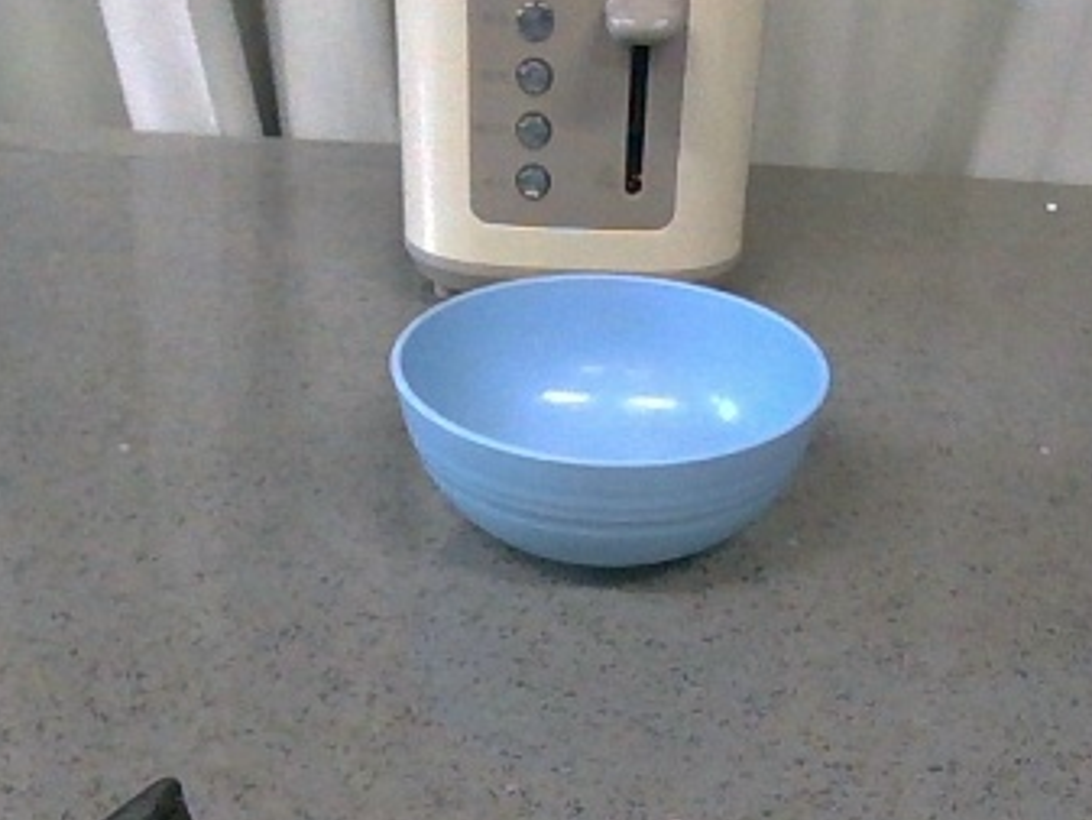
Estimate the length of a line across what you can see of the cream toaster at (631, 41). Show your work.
True size ~ 14.4 cm
Edges: (400, 51), (759, 37)
Size in the image = sqrt((759 - 400)**2 + (51 - 37)**2) = 359 px
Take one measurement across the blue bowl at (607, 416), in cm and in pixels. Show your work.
True size ~ 11.5 cm
Edges: (406, 421), (811, 421)
Size in the image = 811 - 406 = 405 px
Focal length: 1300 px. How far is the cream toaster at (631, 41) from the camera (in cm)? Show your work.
Depth = focal length * true size / size in the image = 1300 * 14.4 / 359 = 52.1 cm
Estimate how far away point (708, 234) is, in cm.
55.4
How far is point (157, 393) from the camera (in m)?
0.494
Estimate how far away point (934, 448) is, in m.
0.480
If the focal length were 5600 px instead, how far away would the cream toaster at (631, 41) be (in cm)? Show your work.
Depth = focal length * true size / size in the image = 5600 * 14.4 / 359 = 224.6 cm
